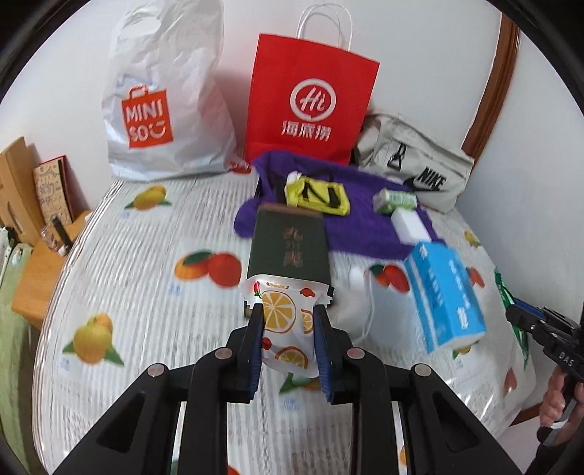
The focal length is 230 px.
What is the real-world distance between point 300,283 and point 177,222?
0.240m

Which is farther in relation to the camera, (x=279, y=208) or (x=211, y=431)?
(x=279, y=208)

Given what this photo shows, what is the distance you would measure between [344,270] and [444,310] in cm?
14.8

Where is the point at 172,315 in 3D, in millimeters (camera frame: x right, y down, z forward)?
(-125, 65, 212)

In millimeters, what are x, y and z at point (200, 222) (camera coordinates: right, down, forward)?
(-127, -45, 305)

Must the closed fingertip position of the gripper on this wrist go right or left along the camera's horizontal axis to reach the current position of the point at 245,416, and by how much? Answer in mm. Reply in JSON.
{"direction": "left", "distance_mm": 39}

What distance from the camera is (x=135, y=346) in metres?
0.178

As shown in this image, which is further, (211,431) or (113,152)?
(113,152)

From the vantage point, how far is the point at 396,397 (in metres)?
0.062

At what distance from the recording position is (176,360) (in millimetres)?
183

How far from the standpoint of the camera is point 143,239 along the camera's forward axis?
265 mm

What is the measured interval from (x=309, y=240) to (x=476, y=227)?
73.2 centimetres

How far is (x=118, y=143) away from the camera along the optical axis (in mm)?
263

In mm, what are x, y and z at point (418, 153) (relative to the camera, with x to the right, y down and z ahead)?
(287, -222, 401)

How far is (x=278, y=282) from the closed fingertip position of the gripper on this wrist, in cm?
1.9

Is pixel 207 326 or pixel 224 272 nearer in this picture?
pixel 207 326

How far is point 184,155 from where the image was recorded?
31.3cm

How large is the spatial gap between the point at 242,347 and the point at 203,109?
33.0 centimetres

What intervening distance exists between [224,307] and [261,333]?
0.147 meters

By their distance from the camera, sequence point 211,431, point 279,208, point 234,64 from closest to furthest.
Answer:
point 211,431 < point 279,208 < point 234,64

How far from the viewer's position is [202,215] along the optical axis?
1.037ft

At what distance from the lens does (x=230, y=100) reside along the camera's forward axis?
1.328 feet

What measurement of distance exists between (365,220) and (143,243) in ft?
1.167

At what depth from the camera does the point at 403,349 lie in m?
0.236

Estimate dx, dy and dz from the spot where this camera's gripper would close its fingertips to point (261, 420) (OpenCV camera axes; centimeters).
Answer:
(-2.4, 11.6, 3.2)

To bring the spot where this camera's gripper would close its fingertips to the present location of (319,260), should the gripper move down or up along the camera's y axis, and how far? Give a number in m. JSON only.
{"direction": "up", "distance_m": 0.028}

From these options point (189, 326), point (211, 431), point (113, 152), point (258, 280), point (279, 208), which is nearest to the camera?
point (211, 431)
